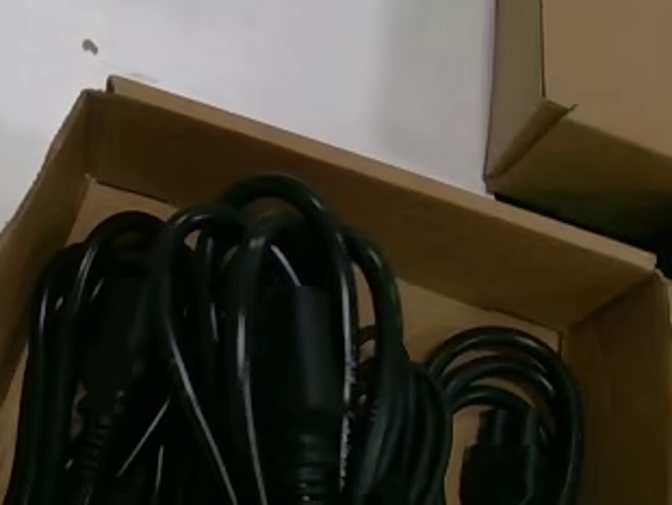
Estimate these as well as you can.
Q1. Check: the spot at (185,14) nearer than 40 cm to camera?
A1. yes

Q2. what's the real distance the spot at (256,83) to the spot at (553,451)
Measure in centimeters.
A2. 16.7 cm

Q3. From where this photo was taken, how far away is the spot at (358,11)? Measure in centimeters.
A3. 36.1 cm

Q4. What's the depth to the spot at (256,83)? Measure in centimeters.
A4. 32.9 cm

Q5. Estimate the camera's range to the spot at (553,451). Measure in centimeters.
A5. 28.2 cm

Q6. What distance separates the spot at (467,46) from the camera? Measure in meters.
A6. 0.369 m

